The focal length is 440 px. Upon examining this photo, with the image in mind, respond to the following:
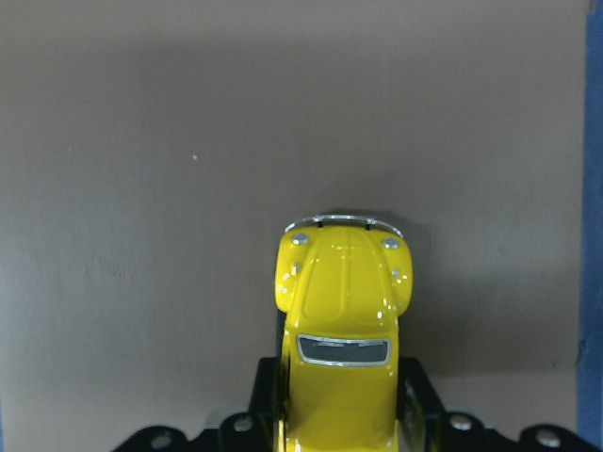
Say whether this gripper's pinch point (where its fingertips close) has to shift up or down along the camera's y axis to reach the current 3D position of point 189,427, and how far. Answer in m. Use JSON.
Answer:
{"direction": "down", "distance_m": 0.021}

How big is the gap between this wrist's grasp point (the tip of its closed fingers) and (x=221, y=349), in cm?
4.7

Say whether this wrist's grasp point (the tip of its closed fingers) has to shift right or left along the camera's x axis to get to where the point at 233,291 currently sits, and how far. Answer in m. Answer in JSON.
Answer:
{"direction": "left", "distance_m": 0.040}

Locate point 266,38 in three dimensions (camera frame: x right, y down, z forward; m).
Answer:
(-0.015, -0.070, 0.164)

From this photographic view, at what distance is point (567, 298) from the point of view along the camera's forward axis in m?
0.168

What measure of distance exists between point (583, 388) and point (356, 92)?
0.145 m

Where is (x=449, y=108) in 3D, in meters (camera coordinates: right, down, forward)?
(0.054, -0.044, 0.164)

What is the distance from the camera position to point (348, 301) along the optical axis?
14.1 centimetres

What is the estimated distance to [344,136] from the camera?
0.542 ft

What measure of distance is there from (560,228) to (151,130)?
0.527ft

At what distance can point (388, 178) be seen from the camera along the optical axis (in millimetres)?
166

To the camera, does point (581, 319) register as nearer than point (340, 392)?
No

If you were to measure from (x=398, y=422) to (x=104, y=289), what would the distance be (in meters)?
0.119

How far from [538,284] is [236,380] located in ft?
0.404

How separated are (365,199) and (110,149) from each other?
0.099m

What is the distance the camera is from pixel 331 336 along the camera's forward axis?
0.452 feet

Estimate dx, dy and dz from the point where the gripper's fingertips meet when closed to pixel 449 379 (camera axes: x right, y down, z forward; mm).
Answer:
(44, 2, 10)

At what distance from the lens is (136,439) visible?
0.341 feet

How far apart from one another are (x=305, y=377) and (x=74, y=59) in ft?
0.472

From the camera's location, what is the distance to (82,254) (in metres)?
0.169

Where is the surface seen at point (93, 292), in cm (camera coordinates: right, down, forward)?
(-8.3, 2.6, 17.0)

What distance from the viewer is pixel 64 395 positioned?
172 mm

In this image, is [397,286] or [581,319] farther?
[581,319]

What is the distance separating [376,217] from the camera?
0.548 ft
